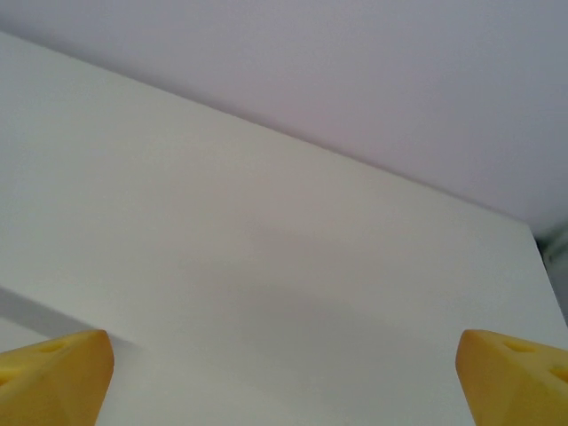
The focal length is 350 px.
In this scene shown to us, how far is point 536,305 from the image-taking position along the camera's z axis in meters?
0.43

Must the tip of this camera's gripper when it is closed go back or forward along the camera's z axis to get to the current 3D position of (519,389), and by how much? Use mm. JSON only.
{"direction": "back", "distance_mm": 22}

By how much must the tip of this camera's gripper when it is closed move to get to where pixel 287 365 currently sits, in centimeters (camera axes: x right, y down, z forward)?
(0.1, 9.9, 21.2)

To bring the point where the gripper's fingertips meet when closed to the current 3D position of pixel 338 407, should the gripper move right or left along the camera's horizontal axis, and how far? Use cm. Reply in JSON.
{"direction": "right", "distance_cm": 4.4}

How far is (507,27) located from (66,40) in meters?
0.62

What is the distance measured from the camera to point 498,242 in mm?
496

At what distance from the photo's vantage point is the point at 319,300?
0.36 metres

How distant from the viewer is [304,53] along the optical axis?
47.6cm

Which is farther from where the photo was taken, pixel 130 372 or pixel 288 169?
pixel 288 169

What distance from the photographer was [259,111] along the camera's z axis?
553 mm

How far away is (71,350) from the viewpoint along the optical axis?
0.08 metres

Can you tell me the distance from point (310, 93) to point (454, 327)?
365 mm

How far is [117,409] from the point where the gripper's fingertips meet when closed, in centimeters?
22.9

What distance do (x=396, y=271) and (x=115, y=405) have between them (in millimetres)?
308

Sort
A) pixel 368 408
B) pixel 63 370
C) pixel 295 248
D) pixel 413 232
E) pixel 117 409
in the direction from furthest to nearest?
1. pixel 413 232
2. pixel 295 248
3. pixel 368 408
4. pixel 117 409
5. pixel 63 370

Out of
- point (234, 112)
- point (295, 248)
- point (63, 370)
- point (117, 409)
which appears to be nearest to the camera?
point (63, 370)

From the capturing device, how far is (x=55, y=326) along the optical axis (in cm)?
27.7

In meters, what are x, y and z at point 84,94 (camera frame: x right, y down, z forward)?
(-0.275, -0.162, 0.471)

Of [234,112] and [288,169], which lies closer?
[288,169]

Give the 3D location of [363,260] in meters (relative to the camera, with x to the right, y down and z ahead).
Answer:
(0.091, 0.056, 0.407)

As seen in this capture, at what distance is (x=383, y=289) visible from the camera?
15.22 inches

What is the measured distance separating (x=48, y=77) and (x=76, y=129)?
0.12 meters

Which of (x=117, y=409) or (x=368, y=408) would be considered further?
(x=368, y=408)

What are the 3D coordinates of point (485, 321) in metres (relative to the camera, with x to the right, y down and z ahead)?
(0.229, 0.125, 0.394)

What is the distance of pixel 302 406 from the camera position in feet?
0.94

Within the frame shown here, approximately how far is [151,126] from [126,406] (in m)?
0.34

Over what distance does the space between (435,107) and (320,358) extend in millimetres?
371
